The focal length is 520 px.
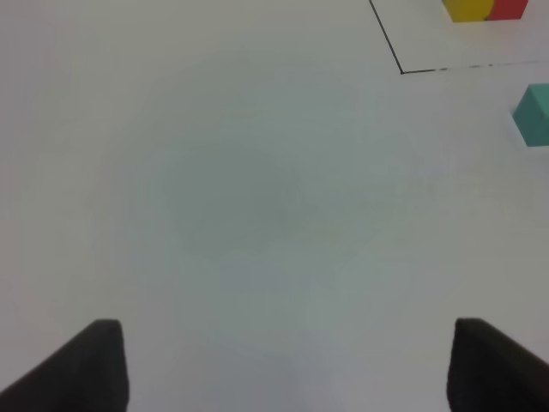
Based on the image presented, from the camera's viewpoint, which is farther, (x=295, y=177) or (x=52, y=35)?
(x=52, y=35)

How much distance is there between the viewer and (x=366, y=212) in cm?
42.2

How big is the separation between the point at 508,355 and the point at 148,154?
0.392m

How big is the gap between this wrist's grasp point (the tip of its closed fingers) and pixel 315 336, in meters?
0.239

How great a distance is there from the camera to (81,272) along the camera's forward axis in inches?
14.90

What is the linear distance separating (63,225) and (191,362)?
15.3 centimetres

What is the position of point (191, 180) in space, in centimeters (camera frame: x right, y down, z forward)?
(-7.4, -2.4, 43.6)

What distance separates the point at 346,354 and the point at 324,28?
36.9 cm

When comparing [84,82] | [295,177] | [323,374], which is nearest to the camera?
[323,374]

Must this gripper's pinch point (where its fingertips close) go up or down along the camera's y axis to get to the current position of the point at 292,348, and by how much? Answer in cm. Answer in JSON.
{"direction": "down", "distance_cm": 6.3}

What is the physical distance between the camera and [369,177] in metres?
0.445

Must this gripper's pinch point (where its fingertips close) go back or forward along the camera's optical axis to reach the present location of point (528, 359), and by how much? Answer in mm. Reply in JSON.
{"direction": "back", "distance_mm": 24}

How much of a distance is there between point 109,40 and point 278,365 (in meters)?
0.386

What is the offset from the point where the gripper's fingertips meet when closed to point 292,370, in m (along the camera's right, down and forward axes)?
(0.005, 0.075, 0.217)

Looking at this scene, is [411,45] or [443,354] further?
[411,45]

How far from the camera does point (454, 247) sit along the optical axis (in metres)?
0.405

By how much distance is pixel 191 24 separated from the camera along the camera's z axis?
56.7cm

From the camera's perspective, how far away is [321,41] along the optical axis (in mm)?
557

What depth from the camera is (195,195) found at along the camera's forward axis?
427 mm

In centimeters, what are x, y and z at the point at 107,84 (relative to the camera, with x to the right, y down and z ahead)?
(-16.5, -12.0, 50.4)

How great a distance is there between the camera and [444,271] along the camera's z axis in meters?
0.391

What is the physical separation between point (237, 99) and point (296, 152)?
86 mm

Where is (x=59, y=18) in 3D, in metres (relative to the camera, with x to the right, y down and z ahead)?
(-0.236, -0.205, 0.564)

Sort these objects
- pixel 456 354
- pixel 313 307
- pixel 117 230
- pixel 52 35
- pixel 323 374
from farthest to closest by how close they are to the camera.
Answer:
pixel 52 35, pixel 117 230, pixel 313 307, pixel 323 374, pixel 456 354

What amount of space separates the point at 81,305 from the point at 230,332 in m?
0.105

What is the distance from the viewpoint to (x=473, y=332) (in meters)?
0.111
